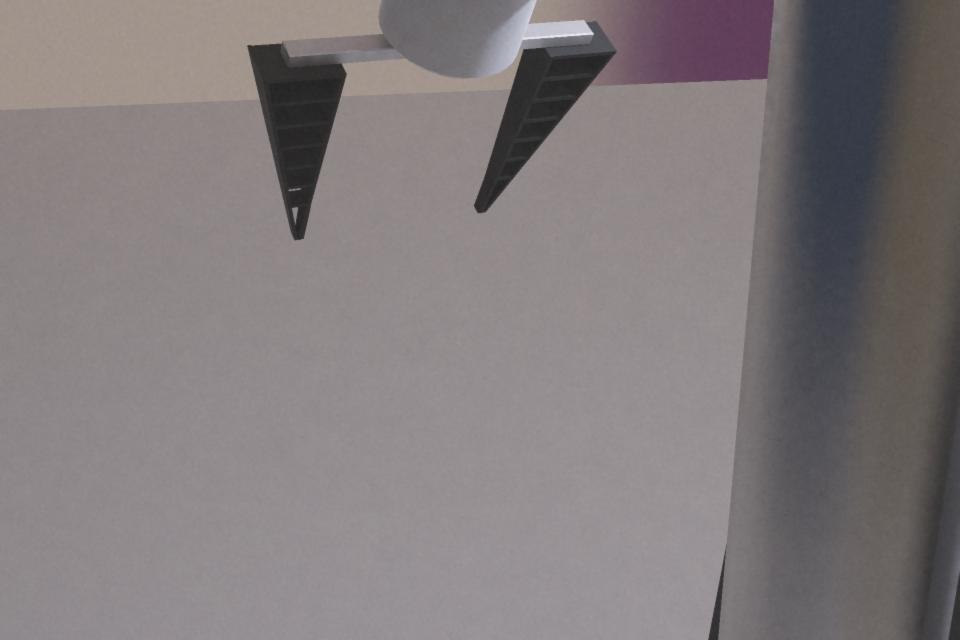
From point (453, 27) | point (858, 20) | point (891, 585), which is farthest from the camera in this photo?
point (453, 27)

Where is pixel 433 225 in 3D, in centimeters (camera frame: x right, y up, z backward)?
(-14.6, 29.6, -372.2)

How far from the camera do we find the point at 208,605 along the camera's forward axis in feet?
7.001

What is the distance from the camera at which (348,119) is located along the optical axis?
4594 mm

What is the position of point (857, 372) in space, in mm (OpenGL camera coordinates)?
(70, -10, -220)

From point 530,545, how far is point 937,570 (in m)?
2.138

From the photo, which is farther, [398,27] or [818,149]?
[398,27]

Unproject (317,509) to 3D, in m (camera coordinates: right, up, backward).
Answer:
(-0.328, -0.383, -2.401)

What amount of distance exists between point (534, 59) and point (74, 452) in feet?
7.406

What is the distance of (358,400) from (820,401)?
8.474 ft

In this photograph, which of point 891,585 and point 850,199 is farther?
point 891,585

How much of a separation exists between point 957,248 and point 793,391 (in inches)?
1.58

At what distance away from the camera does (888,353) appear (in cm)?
21.8

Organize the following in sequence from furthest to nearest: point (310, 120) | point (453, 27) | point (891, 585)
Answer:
point (310, 120), point (453, 27), point (891, 585)

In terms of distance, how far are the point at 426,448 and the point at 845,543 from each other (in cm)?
240.5

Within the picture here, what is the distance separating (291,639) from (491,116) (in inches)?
118.57

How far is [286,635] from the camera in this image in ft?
6.816

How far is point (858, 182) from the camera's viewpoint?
8.25 inches

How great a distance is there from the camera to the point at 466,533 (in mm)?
2360

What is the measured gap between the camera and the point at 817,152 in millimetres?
213

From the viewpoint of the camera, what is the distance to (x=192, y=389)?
2.781 metres

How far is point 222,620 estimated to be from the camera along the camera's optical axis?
210.2cm
